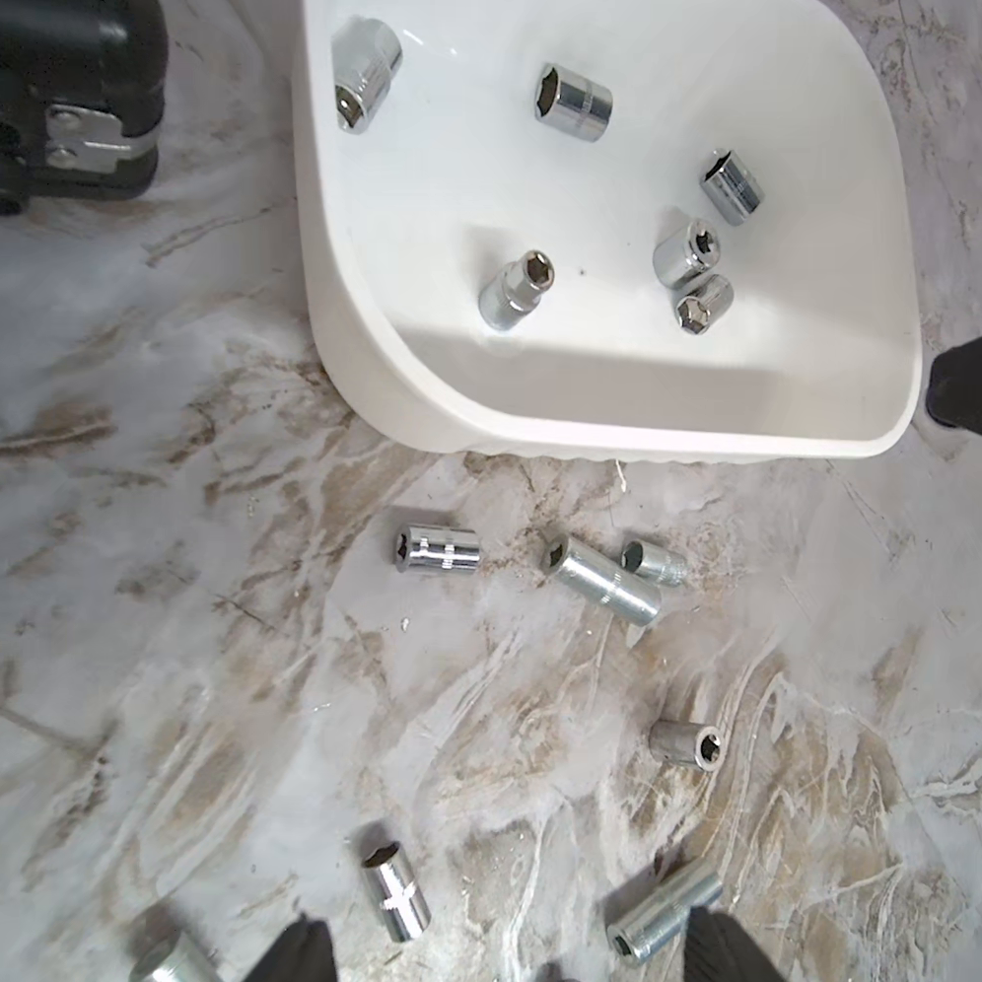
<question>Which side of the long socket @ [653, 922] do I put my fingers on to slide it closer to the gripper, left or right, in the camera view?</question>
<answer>right</answer>
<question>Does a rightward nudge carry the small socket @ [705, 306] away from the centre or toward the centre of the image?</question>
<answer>away from the centre</answer>
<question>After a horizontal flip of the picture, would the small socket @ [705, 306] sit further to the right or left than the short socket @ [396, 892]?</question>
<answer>left</answer>
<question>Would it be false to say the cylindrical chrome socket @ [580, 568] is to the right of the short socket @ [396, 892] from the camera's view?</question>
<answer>no</answer>
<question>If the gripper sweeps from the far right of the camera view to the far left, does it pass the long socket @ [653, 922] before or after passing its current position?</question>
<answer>before</answer>
